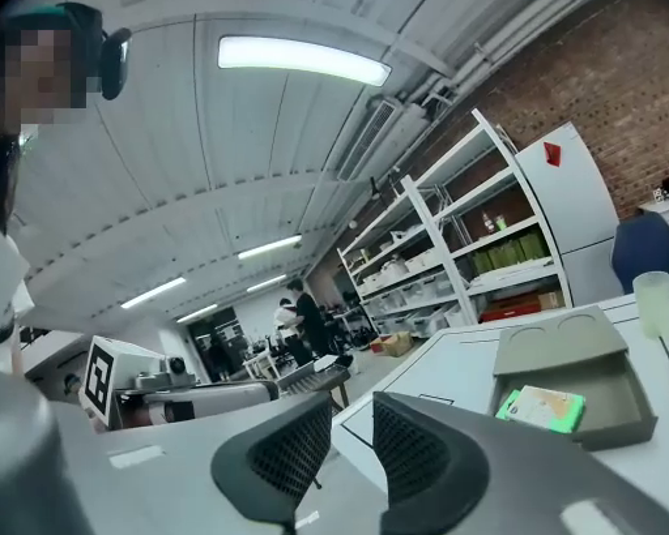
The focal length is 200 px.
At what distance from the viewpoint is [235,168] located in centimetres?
208.1

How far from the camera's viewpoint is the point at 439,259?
1.96 m

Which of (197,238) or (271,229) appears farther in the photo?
(271,229)

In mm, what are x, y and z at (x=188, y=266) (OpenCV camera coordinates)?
(-2805, -79, 3404)

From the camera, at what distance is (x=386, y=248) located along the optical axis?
2746mm

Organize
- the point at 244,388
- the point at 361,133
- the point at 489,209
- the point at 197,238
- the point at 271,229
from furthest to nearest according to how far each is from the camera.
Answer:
the point at 271,229
the point at 197,238
the point at 361,133
the point at 489,209
the point at 244,388

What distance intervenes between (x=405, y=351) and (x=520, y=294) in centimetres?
166.1

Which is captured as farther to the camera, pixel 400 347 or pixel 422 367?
pixel 400 347

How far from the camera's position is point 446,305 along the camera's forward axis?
217.1cm

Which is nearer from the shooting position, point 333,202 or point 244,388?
point 244,388

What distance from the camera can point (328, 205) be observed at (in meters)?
3.90

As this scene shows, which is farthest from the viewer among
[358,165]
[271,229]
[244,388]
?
[271,229]

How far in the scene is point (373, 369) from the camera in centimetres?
254.6

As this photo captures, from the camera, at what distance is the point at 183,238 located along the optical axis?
2619mm

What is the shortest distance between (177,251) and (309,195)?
91.80 inches

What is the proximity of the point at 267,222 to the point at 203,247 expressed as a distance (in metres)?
1.19

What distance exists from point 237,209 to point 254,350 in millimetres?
3427

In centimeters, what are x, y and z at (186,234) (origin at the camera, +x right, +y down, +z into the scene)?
(-217.8, -53.7, 259.1)

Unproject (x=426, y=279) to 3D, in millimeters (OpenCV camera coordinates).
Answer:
(1073, 129, 2152)

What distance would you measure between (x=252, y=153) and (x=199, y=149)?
1.852 ft

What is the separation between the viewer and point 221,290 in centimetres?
498.7

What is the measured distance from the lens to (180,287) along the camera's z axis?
12.721 feet

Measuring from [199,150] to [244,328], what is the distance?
4373 millimetres
